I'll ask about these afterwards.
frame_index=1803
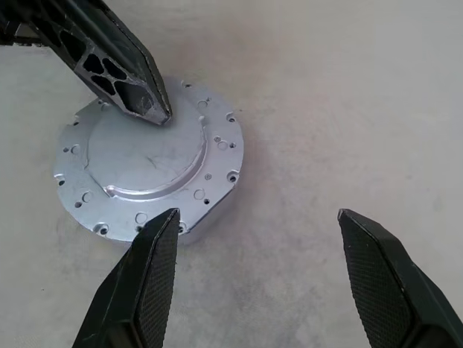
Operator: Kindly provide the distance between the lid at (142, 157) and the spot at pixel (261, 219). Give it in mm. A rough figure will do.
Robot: 81 mm.
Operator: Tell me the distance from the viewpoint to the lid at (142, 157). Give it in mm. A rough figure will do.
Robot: 135 mm.
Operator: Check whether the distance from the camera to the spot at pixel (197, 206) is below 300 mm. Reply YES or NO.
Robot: YES.
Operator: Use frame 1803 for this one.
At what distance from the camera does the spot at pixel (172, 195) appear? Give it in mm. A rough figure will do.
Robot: 132 mm.
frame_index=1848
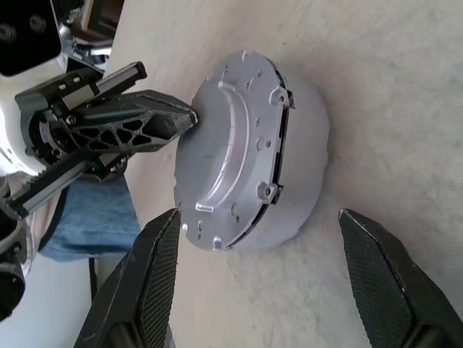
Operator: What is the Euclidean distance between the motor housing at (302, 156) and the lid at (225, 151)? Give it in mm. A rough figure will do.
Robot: 30 mm.
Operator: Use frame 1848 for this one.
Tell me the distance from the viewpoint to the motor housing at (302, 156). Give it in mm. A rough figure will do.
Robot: 107 mm.
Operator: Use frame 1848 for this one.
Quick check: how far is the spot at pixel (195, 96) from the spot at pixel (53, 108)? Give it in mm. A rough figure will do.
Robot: 71 mm.
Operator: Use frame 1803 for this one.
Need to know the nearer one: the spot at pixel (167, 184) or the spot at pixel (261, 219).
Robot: The spot at pixel (167, 184).
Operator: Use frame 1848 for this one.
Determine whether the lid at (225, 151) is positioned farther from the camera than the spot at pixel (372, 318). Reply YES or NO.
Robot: YES.
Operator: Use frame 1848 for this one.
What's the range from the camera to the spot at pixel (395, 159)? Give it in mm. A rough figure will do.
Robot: 102 mm.
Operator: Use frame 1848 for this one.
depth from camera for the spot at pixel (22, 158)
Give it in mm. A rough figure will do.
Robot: 162 mm.
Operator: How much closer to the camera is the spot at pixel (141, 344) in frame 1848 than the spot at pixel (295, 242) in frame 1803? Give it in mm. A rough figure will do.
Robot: 112 mm.
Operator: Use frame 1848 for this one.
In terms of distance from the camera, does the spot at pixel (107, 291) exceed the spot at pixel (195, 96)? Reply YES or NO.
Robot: NO.
